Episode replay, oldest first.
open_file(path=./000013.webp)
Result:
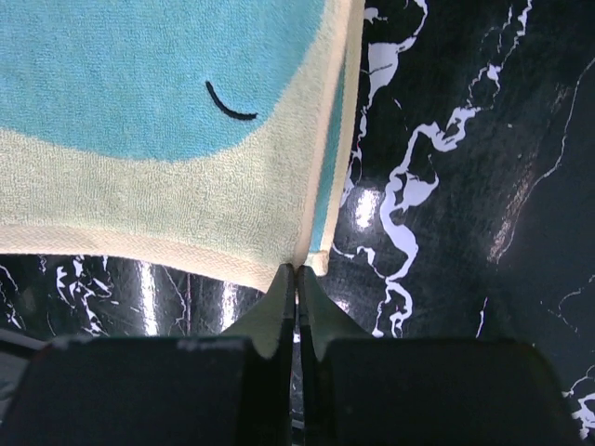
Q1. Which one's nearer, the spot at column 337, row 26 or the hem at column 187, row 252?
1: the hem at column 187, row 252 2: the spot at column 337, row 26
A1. 2

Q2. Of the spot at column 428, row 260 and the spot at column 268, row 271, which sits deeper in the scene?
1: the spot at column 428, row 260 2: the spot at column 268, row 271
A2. 1

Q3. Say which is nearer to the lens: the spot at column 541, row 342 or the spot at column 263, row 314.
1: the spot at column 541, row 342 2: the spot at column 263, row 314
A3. 2

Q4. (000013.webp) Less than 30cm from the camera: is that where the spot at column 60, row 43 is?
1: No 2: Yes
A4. 2

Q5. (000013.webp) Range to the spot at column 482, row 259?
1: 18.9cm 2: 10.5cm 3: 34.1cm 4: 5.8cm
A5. 1

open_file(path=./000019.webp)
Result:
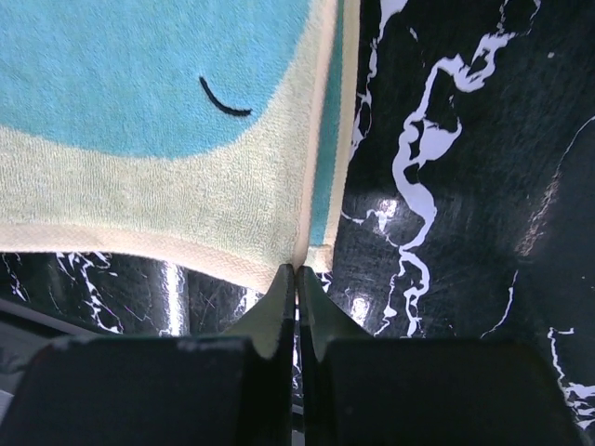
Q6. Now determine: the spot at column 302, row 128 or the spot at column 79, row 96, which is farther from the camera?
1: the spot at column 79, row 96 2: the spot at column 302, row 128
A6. 1

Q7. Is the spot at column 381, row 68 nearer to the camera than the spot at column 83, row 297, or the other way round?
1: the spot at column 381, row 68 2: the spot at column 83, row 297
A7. 1

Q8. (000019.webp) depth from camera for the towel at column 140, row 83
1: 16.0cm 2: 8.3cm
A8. 1

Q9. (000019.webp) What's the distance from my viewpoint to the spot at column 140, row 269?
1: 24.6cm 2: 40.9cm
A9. 1

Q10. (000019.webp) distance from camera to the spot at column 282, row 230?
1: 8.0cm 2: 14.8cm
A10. 2

